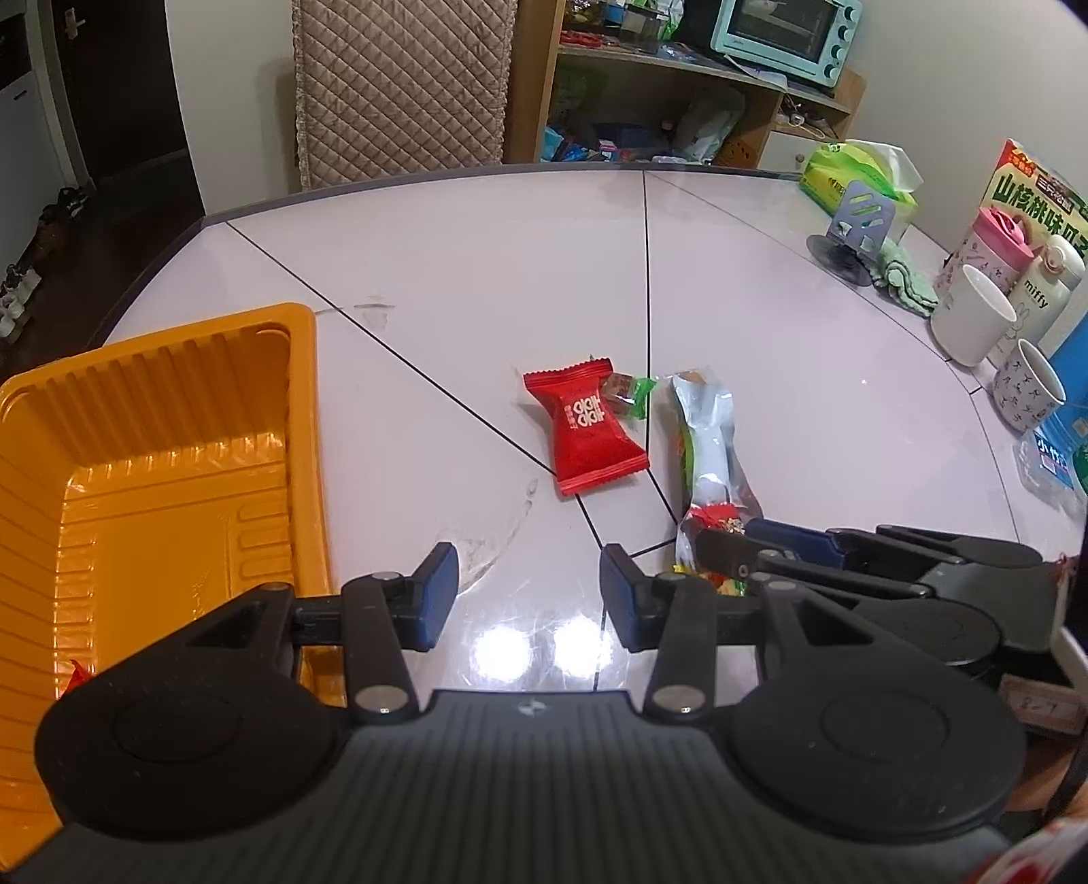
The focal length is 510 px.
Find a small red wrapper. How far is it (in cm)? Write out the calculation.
Position in the image: (595, 452)
Edges: (569, 368), (607, 482)
Span in pixels = sqrt((607 - 569)**2 + (482 - 368)**2) = 120 px
Physical span ~ 6.5 cm
Depth = focal length * physical span / span in pixels = 510 * 6.5 / 120 = 27.6 cm
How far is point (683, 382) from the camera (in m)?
0.289
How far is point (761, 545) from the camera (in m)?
0.183
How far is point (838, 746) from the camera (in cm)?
4.4
